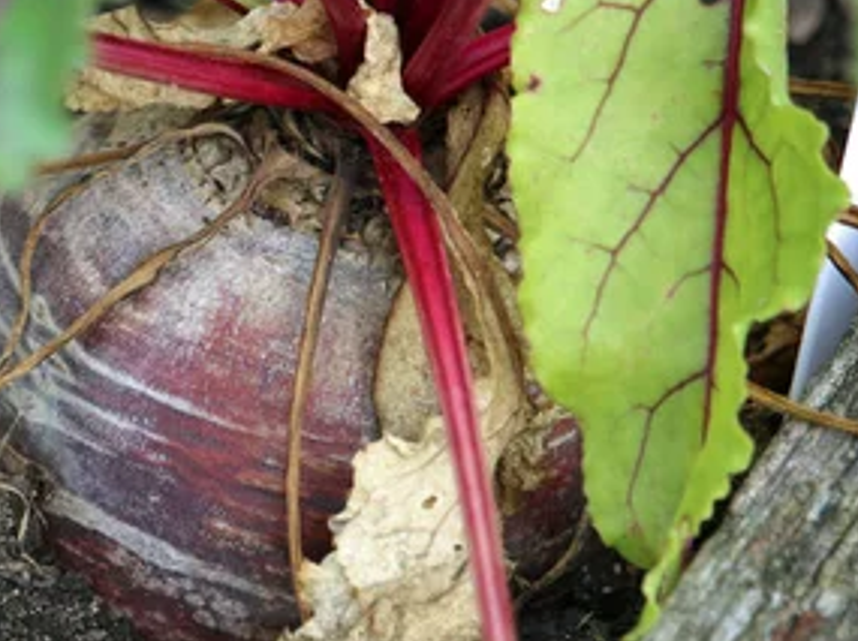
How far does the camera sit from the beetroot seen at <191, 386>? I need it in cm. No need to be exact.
About 56 centimetres.

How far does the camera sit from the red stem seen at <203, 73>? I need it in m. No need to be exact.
About 0.54 metres.

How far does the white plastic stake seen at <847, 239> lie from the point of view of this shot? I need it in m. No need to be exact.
About 0.58 metres.

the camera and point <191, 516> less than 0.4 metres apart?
No.

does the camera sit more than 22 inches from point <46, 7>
No.

